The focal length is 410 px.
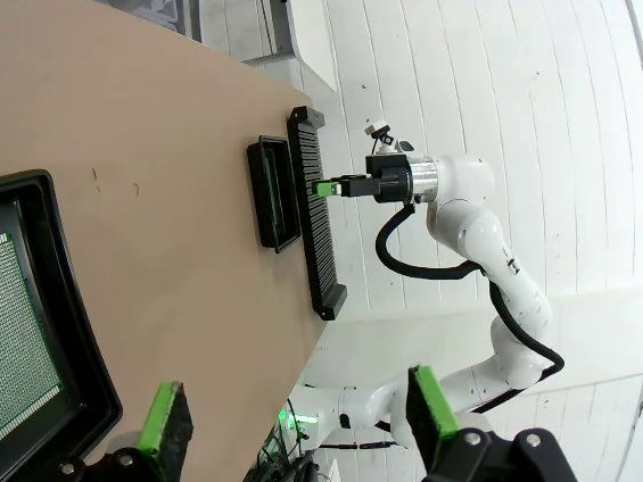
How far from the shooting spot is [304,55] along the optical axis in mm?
1087

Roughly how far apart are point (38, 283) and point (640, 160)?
243.6 cm

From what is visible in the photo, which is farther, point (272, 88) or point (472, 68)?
point (472, 68)

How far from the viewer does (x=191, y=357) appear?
0.425 m

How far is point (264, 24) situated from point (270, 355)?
1.920 metres

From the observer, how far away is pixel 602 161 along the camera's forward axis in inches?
68.94

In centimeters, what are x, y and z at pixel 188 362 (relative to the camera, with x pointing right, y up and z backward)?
(-14.3, -13.0, -41.5)

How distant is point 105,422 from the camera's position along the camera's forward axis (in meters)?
0.251

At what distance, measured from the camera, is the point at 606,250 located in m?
1.818

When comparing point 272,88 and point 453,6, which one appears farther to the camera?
point 453,6

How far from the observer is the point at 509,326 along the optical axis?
66.9 cm

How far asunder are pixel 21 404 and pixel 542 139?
2144 millimetres

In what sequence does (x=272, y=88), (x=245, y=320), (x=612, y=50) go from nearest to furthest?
(x=245, y=320)
(x=272, y=88)
(x=612, y=50)

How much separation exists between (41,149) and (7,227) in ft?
0.220

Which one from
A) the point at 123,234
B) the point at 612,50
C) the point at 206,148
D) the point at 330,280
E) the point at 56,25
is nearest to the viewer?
the point at 56,25

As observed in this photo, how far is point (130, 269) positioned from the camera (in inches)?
13.45

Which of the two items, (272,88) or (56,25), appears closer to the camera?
(56,25)

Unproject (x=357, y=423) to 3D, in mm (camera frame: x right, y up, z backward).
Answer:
(100, -486, -1025)

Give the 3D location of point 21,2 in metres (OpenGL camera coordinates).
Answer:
(-0.221, 0.181, -0.210)

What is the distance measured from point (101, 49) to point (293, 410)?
3.229ft

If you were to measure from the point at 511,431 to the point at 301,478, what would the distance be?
164.5 cm

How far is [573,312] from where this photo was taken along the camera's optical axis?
188.0cm

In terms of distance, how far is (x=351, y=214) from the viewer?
6.795 ft
